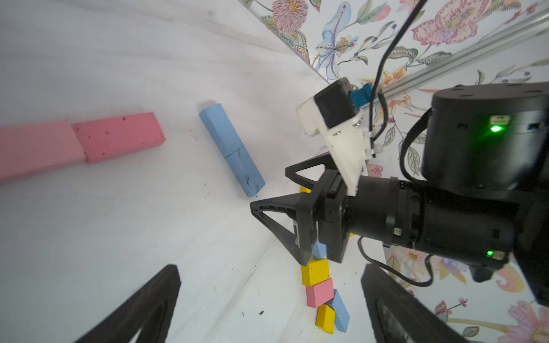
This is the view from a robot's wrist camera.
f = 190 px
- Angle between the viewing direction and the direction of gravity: 49 deg
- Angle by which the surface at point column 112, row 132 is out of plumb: 88 deg
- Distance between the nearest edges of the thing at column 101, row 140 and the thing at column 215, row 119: 2.2in
